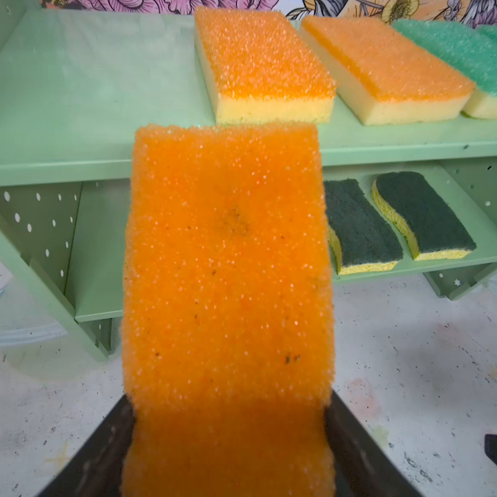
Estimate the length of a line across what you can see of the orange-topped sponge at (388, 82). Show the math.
True size ≈ 12.5 cm
Endpoints: (301, 25), (444, 119)
Size in pixels = √((444 - 301)² + (119 - 25)²) = 171 px
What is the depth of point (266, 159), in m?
0.085
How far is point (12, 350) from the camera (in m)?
0.336
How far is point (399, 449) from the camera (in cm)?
31.5
